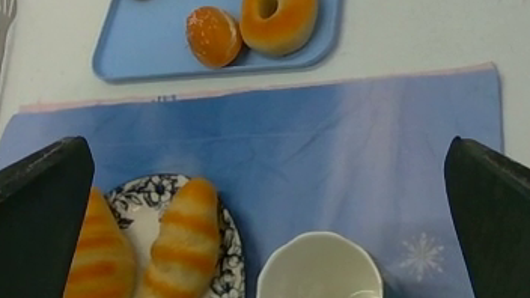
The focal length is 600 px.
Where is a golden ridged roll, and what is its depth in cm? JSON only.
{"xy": [184, 255], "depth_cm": 48.2}
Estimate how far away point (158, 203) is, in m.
0.565
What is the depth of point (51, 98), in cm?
72.3
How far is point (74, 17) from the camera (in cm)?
78.3
